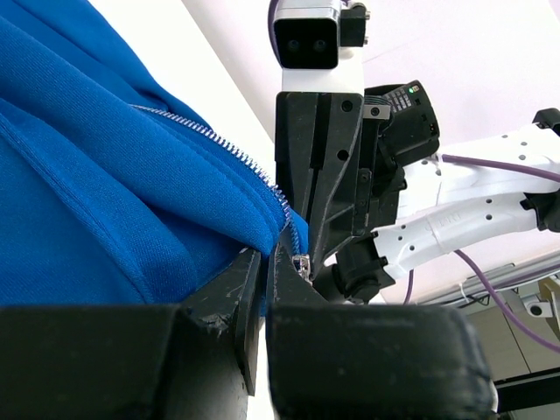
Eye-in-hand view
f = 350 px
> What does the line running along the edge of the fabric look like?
A row of small zip teeth
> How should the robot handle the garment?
Hold it gently by the edge and pull slowly so the fabric doesn't snag.
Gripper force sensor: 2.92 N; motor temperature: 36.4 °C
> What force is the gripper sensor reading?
The gripper force sensor reads 2.92 N.
> Which is farther out, point (536,84) or the blue jacket at (88,174)?
Point (536,84).
> How far off is point (536,84) from point (489,101), in centimetres?
7.7cm.
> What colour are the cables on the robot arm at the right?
The cables are purple.
> Please report the distance between the lens and point (262,228). (in centimetres)
13.5cm.
> Distance of point (489,101) from camera < 100cm?
Yes.
